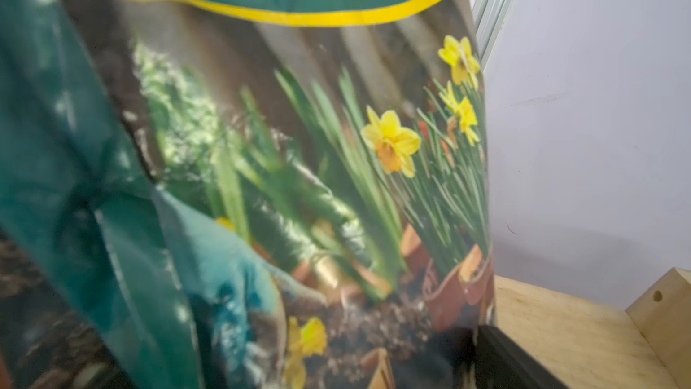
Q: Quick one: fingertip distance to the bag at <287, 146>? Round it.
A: The fingertips are 6 cm from the bag at <287, 146>.
